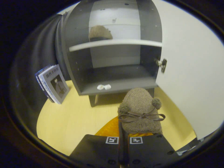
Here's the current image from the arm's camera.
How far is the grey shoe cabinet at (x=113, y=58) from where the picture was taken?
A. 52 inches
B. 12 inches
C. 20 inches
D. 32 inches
C
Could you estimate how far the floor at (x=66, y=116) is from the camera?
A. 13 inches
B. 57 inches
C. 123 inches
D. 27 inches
A
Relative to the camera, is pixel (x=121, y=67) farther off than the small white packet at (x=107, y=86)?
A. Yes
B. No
A
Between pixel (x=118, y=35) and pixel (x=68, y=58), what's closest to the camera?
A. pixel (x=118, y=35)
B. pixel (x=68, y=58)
B
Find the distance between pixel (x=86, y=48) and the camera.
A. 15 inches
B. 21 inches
A
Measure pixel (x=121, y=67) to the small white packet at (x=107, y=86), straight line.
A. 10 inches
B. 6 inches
A
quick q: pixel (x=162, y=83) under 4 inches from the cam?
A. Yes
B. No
B
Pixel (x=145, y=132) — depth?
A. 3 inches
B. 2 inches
A
